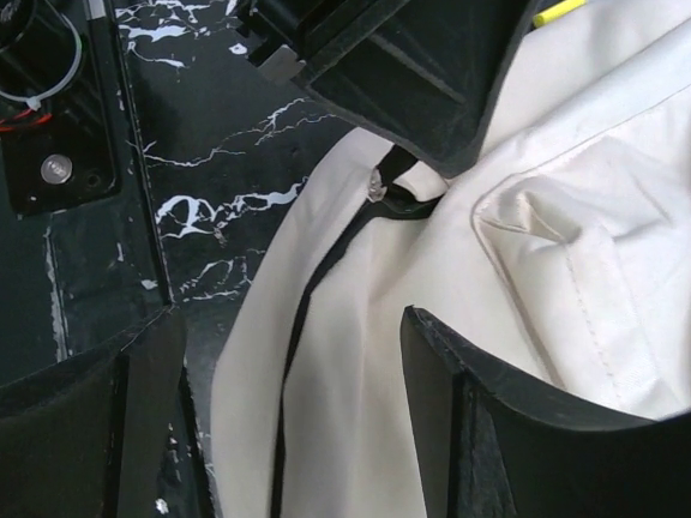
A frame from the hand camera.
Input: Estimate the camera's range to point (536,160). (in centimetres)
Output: 25.3
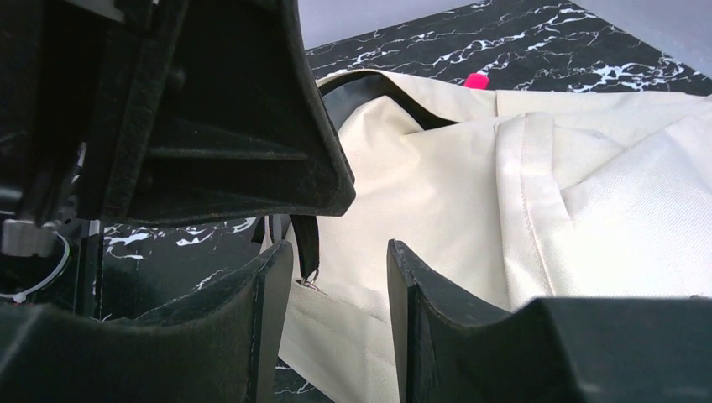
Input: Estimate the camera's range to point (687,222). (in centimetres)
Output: 21.4
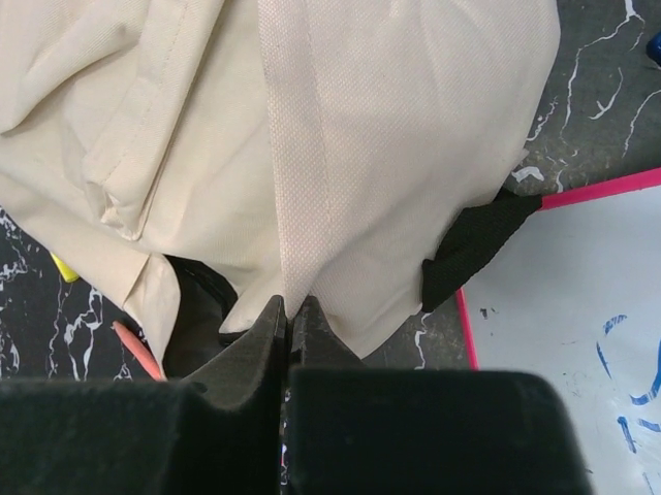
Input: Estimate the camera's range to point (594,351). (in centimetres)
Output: 18.6
